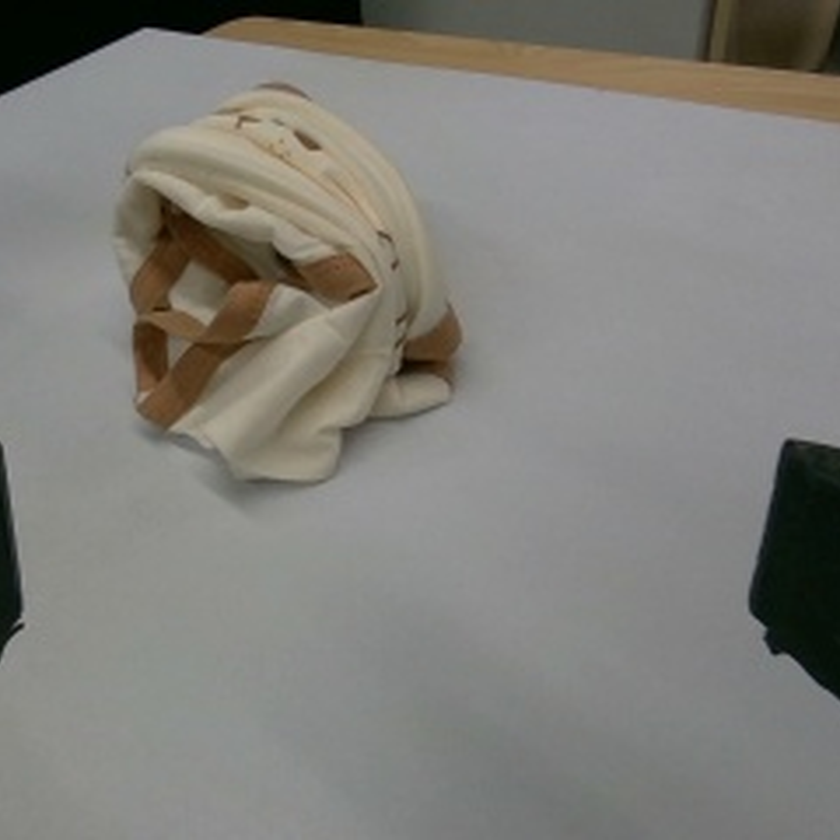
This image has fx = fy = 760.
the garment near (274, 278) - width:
0.096 m.
